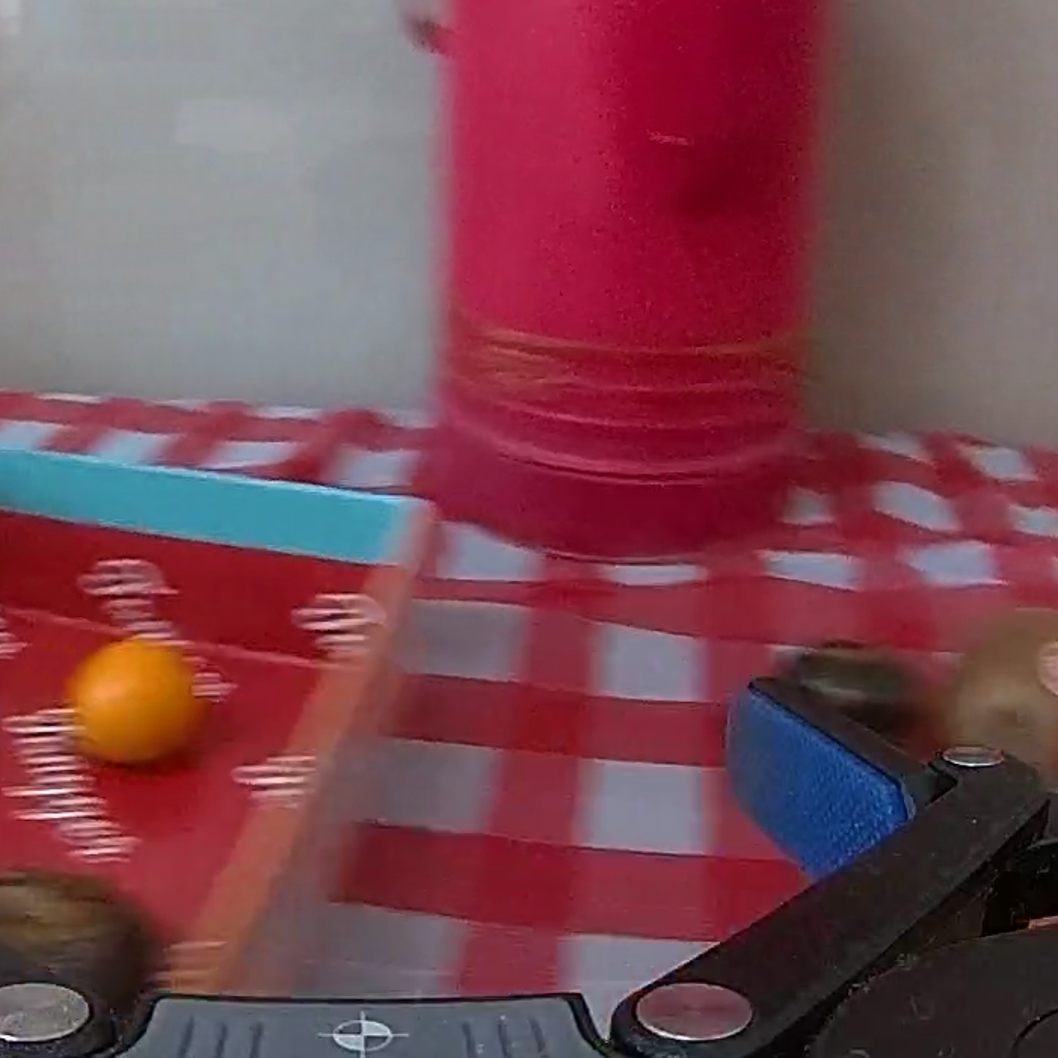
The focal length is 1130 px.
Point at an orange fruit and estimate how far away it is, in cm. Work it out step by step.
Position in the image: (133, 696)
Endpoints: (73, 717), (195, 687)
Apparent size = √((195 − 73)² + (717 − 687)²) = 126 px
Real size ≈ 3.3 cm
Distance from the camera = focal length × real size / apparent size = 1130 × 3.3 / 126 = 29.6 cm
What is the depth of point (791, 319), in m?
0.378
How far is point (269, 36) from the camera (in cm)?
50.6
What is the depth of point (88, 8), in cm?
51.8
